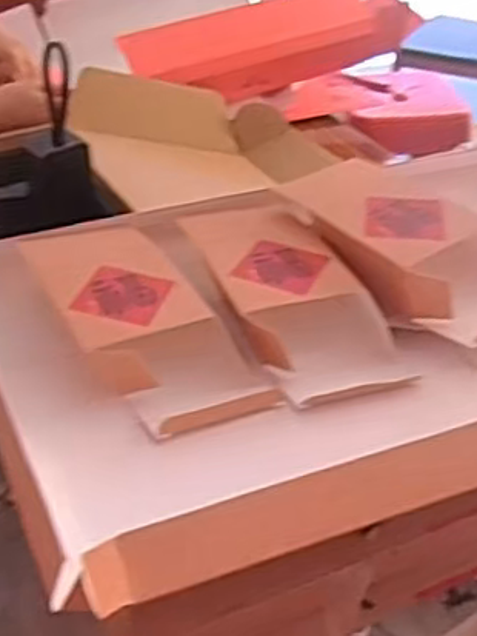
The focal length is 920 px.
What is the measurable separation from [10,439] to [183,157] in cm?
75.5

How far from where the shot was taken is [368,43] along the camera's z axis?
1.309 m

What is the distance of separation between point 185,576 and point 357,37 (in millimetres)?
1030

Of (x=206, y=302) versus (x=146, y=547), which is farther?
(x=206, y=302)

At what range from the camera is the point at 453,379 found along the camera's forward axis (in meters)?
0.575

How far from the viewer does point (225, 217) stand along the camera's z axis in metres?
0.656

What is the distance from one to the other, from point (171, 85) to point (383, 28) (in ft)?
1.140

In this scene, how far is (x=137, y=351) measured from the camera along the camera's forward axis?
54.0cm

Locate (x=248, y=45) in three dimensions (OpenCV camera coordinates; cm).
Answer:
(1.3, -36.6, 121.9)

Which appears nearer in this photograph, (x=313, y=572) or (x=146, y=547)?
(x=146, y=547)

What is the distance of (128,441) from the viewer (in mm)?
526

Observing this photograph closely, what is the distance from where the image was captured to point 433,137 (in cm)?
213.8

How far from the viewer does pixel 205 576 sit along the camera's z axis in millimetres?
419

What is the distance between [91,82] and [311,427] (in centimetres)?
71.3

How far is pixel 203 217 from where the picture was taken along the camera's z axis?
0.654 metres

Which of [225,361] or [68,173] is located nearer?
[225,361]

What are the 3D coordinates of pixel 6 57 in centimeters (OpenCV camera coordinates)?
(-33.5, -37.6, 130.3)

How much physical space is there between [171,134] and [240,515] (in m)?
0.831

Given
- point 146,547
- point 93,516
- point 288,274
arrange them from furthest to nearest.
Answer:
point 288,274, point 93,516, point 146,547

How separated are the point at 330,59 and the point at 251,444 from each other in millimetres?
881

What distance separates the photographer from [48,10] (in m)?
1.480

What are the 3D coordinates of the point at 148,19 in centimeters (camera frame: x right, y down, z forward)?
(-15.5, -51.3, 155.5)

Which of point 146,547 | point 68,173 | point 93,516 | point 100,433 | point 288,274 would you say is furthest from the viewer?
point 68,173
